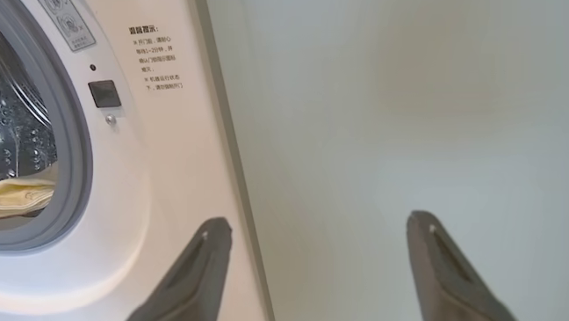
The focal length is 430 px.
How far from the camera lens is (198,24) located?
1.000ft

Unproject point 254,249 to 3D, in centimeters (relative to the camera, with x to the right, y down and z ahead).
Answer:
(-2.8, 8.6, 40.9)

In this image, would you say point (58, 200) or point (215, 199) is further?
point (58, 200)

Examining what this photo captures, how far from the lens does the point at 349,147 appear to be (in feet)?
1.07

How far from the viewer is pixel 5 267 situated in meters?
0.52

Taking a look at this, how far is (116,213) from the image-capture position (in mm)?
434

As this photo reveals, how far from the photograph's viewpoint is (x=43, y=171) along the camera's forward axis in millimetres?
492

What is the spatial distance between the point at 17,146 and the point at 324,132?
0.37 metres

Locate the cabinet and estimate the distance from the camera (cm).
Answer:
[507,120], 28.9 cm

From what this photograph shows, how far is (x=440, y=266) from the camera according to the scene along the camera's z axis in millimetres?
84

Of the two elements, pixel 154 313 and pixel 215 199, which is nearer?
pixel 154 313

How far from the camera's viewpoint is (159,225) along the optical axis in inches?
15.92

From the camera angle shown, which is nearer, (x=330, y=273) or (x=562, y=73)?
(x=562, y=73)

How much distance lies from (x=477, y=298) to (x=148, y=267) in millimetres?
406

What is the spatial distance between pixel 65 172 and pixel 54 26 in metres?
0.14

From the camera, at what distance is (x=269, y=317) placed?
446 millimetres

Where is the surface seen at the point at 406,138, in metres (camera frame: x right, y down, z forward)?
(0.090, -0.016, 0.311)

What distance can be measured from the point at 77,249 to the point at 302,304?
252mm
